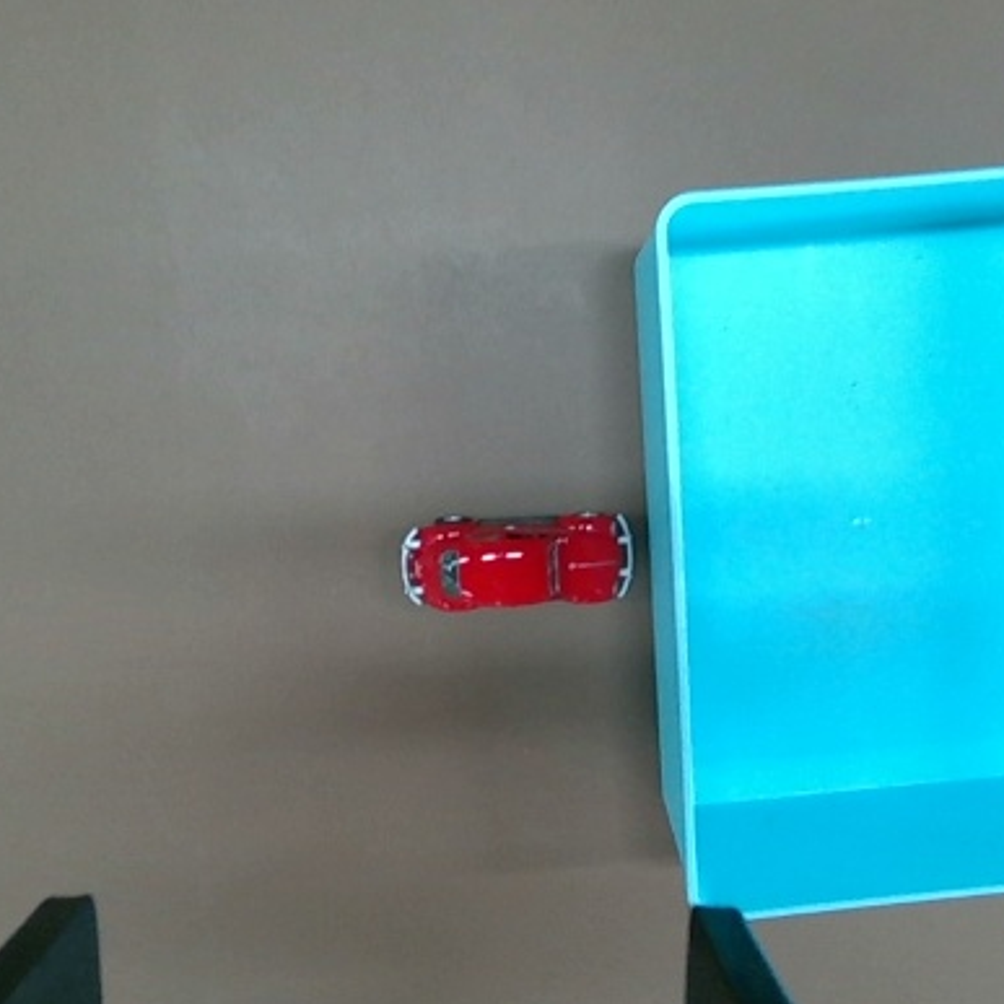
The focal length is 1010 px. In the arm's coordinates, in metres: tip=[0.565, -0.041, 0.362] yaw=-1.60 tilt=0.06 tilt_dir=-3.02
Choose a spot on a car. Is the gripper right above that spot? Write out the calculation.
Car: at (520, 561)
Where the gripper would land: (433, 567)
Gap right in the picture: about 0.042 m
Gap up in the picture: about 0.004 m
Picture right, in the arm's axes = (cos(yaw), sin(yaw)) = (cos(-1.60), sin(-1.60)) = (-0.029, -1.000)
Picture up, in the arm's axes = (-sin(yaw), cos(yaw)) = (1.000, -0.029)
Move = gap right * picture right + gap up * picture up = 0.042 * (-0.029, -1.000) + 0.004 * (1.000, -0.029) = (0.003, -0.042) m
Target = tip + move = (0.565, -0.041) + (0.003, -0.042) = (0.568, -0.083) m
Length of the move = sqrt(0.003^2 + (-0.042)^2) = 0.042 m
Lined up (within 0.02 m)? 0.042 >= 0.02, so no
